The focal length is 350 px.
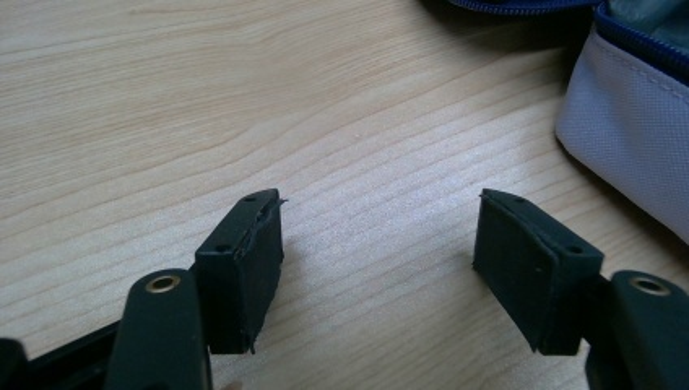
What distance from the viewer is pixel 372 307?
0.100 meters

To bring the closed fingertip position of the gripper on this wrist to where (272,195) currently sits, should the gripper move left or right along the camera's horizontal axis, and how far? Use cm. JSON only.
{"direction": "left", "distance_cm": 2.8}

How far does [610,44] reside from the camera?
0.114 meters

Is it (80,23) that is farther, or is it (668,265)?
(80,23)

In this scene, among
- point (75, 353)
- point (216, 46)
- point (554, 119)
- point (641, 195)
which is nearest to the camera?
point (75, 353)

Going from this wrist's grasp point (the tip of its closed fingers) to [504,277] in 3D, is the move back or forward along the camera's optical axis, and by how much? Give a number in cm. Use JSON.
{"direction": "back", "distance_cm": 3.6}

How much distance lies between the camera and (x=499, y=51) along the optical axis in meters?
0.155

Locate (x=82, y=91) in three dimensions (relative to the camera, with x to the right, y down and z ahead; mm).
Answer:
(-108, -43, 144)

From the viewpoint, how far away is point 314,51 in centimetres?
15.6

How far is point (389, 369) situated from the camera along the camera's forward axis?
0.092 m

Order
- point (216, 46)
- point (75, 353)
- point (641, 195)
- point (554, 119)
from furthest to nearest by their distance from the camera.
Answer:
point (216, 46) > point (554, 119) > point (641, 195) > point (75, 353)

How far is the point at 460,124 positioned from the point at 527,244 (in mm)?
76

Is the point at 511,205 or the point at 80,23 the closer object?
the point at 511,205

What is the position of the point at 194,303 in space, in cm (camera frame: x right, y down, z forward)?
(-2.5, 1.8, 5.9)

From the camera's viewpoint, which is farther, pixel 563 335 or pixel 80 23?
pixel 80 23

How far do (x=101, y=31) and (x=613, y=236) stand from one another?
22.5cm

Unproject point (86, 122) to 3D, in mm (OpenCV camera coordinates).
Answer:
(-100, -28, 135)

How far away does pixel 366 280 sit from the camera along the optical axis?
0.342ft

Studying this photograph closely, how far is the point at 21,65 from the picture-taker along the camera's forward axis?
152mm

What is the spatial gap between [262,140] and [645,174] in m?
0.123

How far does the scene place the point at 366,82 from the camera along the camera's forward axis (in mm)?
146

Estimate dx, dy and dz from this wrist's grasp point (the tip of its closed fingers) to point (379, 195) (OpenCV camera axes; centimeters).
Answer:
(0.2, -0.7, 0.5)

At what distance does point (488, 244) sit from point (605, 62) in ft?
0.270

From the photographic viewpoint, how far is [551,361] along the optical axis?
0.305 ft

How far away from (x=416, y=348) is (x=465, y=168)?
63 mm

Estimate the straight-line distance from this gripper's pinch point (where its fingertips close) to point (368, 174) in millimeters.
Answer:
17

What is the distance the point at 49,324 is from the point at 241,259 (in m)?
0.074
